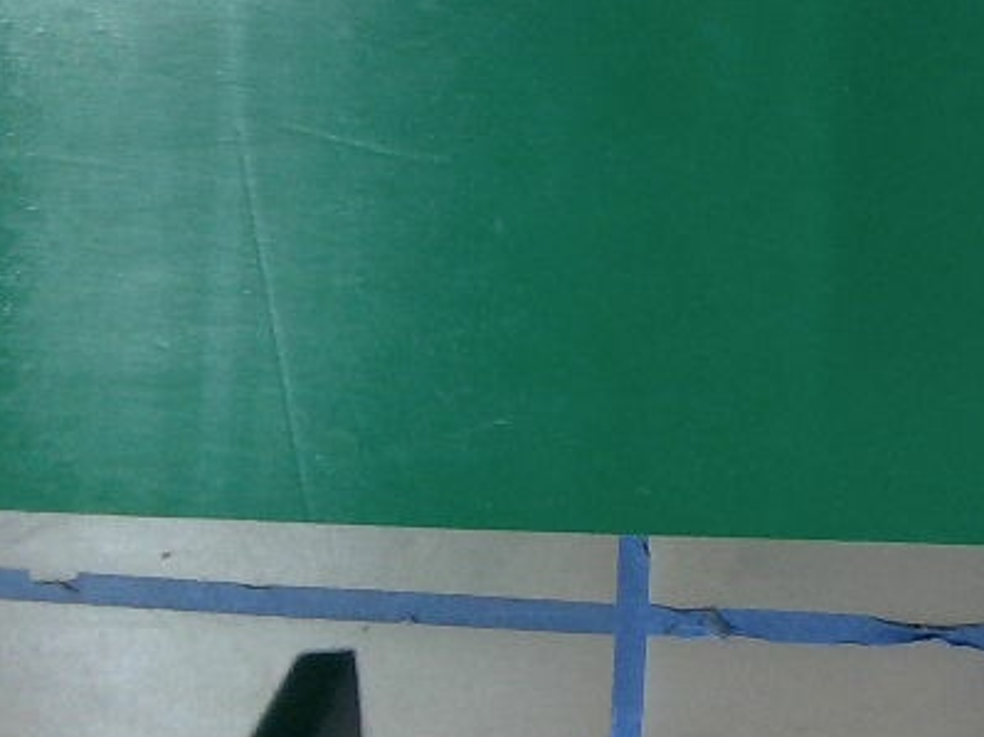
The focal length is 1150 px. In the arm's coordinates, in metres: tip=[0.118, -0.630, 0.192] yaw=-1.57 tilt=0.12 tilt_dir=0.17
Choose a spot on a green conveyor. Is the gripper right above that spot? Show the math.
Green conveyor: pixel (279, 218)
Spot straight below the gripper: (676, 488)
Offset right in the image ≈ -0.098 m
Offset up in the image ≈ 0.069 m
Image right, in the arm's axes = (cos(yaw), sin(yaw)) = (cos(-1.57), sin(-1.57)) = (0.001, -1.000)
Image up, in the arm's axes = (-sin(yaw), cos(yaw)) = (1.000, 0.001)
Move = offset right × image right + offset up × image up = -0.098 × (0.001, -1.000) + 0.069 × (1.000, 0.001) = (0.069, 0.098) m
Goal = tip + move = (0.118, -0.630) + (0.069, 0.098) = (0.187, -0.532) m
Length of the move = √(0.069² + 0.098²) = 0.120 m
Lined up (within 0.02 m)? 0.120 ≥ 0.02, so no
